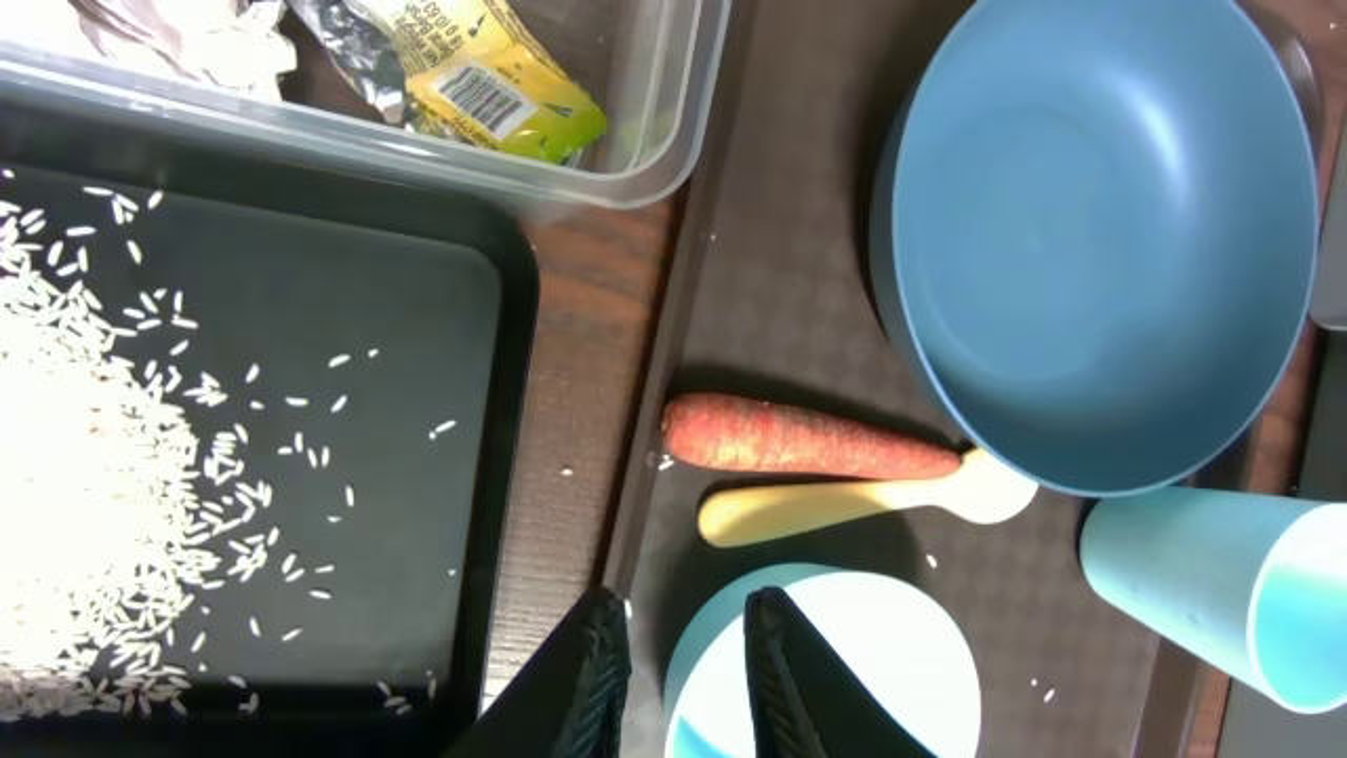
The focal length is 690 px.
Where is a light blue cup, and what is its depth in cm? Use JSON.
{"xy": [1217, 565], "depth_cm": 24.7}
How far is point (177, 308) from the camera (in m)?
0.21
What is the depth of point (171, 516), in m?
0.21
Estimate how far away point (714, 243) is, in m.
0.26
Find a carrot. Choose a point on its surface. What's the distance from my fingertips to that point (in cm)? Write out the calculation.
Where the fingertips would meet: pixel (672, 621), depth: about 9.5 cm
Carrot: pixel (731, 432), depth: about 24.0 cm
Forward = object depth - fingertip depth = 24.0 - 9.5 = 14.5 cm
Right of the fingertips: about 1.9 cm
Down from the fingertips: about -1.5 cm
Straight-line distance = sqrt(forward^2 + right^2 + down^2) = sqrt(14.5^2 + 1.9^2 + (-1.5)^2) = 14.7 cm
